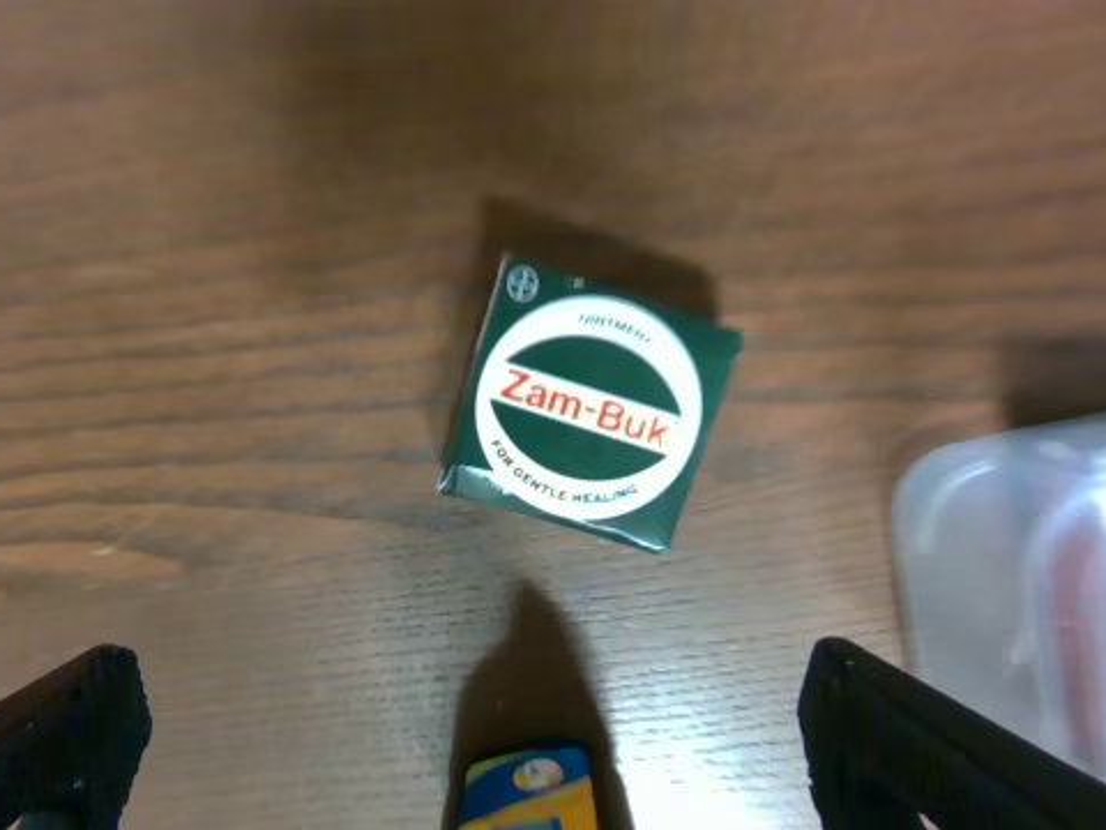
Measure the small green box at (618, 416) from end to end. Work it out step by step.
Actual span ≈ 6.1 cm
Edges: (470, 371), (703, 443)
Span in the image = √((703 - 470)² + (443 - 371)²) = 244 px
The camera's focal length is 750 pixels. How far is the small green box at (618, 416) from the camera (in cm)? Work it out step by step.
Depth = focal length × actual span / span in the image = 750 × 6.1 / 244 = 18.8 cm
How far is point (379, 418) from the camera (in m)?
0.223
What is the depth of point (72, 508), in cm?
23.4
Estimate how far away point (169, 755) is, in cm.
23.9
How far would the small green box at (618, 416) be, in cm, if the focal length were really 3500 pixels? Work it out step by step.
Depth = focal length × actual span / span in the image = 3500 × 6.1 / 244 = 87.5 cm
